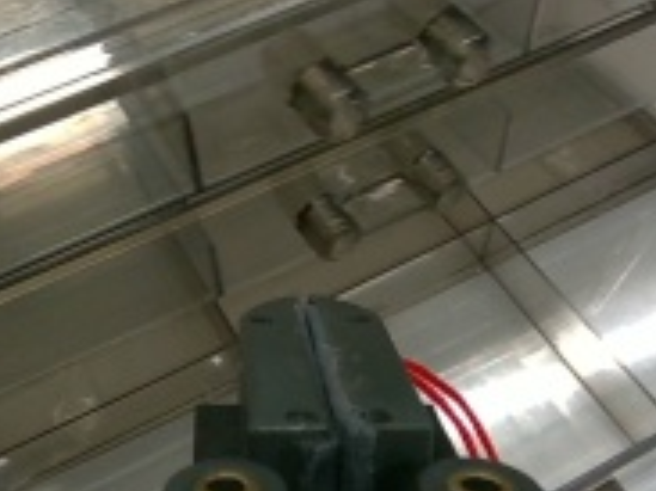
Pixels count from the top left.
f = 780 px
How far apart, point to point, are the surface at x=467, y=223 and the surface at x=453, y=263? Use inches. About 0.4 inches.
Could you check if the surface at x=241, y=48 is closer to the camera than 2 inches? No.
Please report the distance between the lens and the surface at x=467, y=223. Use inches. The camera is 8.4 inches from the surface at x=467, y=223.
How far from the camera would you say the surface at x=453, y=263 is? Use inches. I'd say 8.4 inches.
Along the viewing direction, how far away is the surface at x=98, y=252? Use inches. Depth: 5.4 inches.
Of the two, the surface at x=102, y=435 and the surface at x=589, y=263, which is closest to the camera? The surface at x=102, y=435 is in front.
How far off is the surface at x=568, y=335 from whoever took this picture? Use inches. About 7.9 inches.
